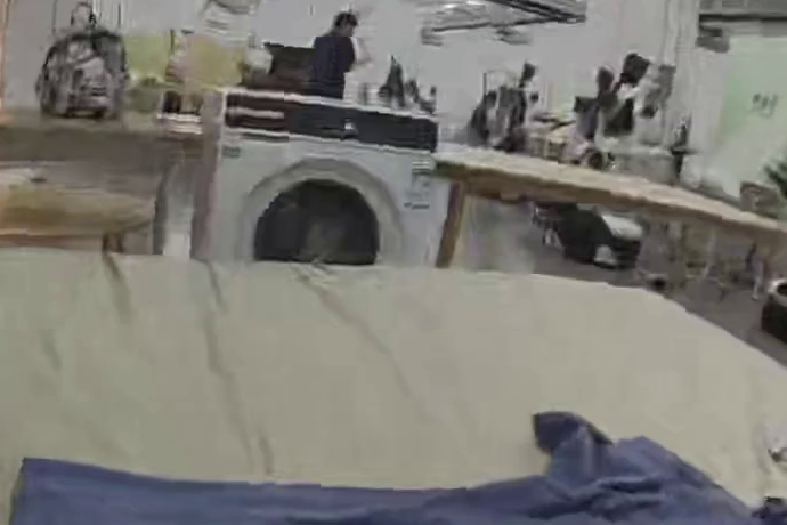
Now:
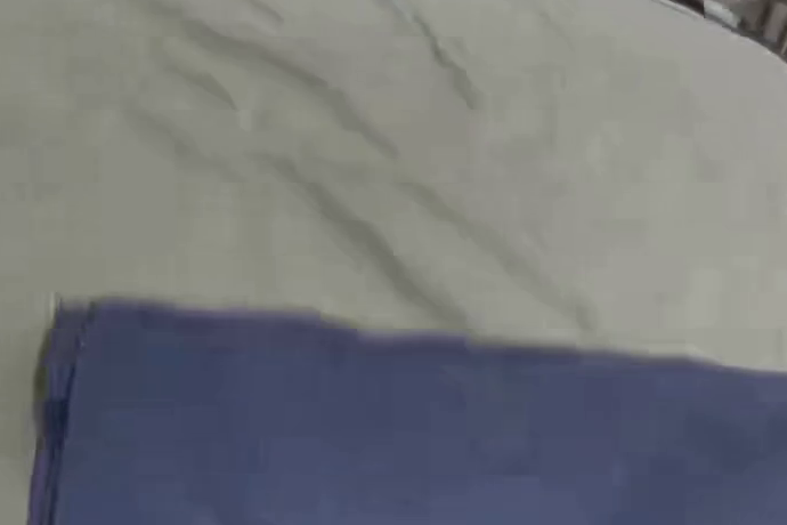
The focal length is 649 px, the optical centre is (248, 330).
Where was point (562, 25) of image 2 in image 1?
[414, 381]
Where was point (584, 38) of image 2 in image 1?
[435, 391]
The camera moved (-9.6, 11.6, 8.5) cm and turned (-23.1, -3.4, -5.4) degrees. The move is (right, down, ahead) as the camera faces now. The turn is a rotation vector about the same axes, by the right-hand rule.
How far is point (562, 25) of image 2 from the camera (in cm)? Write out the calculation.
Match in image 1: (414, 381)
Lens distortion: too large to triangulate
Estimated depth ≈ 58.9 cm
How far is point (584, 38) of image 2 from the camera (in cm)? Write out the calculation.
Match in image 1: (435, 391)
Lens distortion: too large to triangulate
Estimated depth ≈ 57.8 cm
